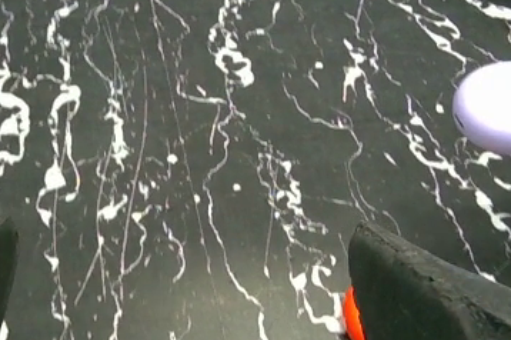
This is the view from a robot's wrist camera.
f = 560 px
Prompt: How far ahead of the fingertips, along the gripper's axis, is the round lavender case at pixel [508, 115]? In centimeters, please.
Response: 9.6 centimeters

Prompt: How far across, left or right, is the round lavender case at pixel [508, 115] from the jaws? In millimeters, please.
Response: right 145 millimeters

